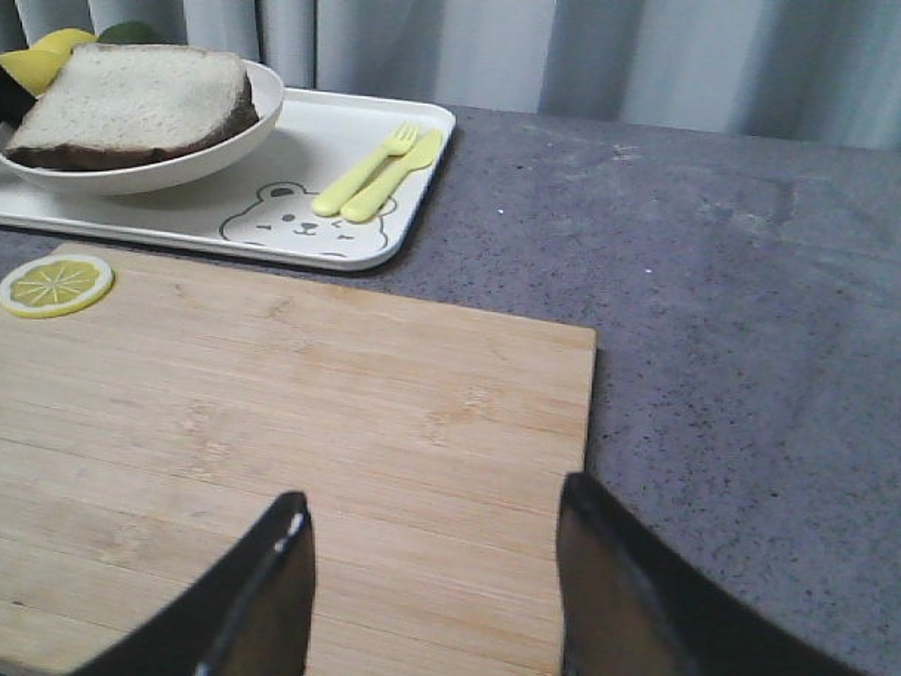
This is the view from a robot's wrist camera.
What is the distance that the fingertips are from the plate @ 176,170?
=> It measures 416 mm.
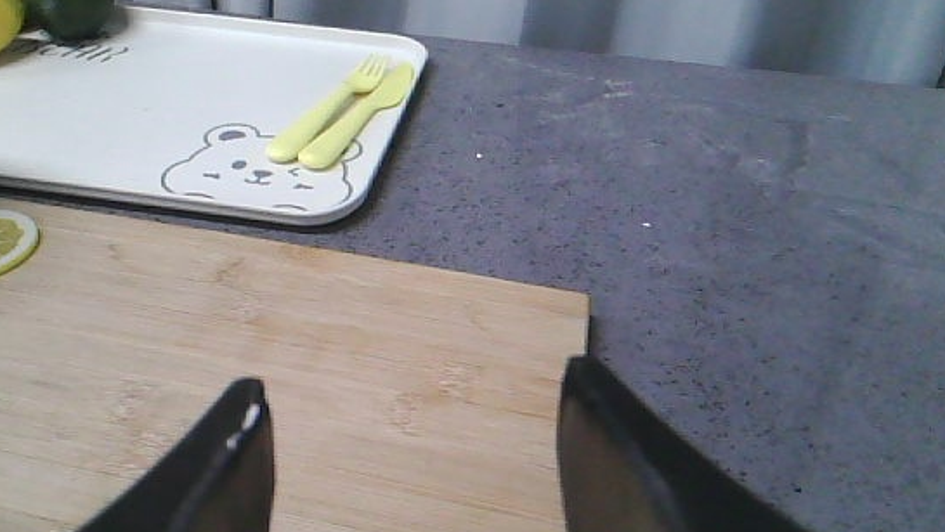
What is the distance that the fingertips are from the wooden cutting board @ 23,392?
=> It measures 282 mm.
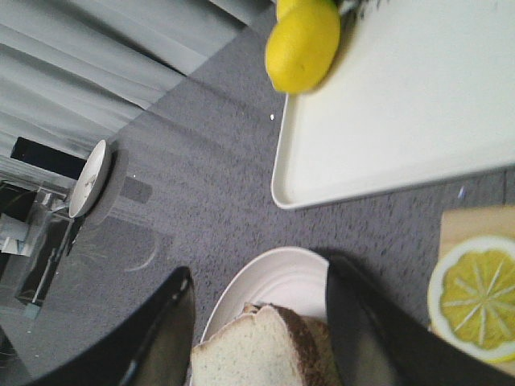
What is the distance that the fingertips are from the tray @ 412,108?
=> It measures 226 mm.
